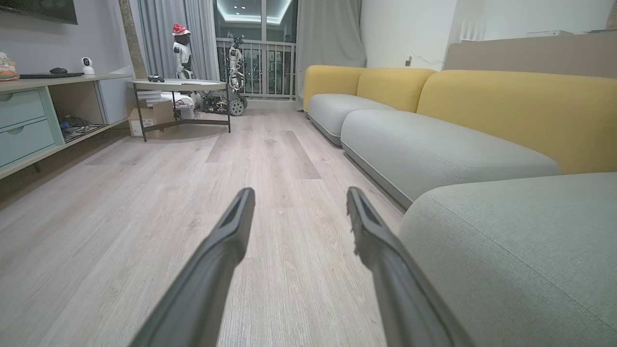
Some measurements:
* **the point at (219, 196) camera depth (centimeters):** 116.8
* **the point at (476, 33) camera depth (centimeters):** 190.3
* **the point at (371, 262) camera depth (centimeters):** 8.4
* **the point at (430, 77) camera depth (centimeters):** 176.6
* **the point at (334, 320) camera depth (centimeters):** 60.4
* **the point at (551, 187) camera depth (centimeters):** 59.0
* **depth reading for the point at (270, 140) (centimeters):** 210.7
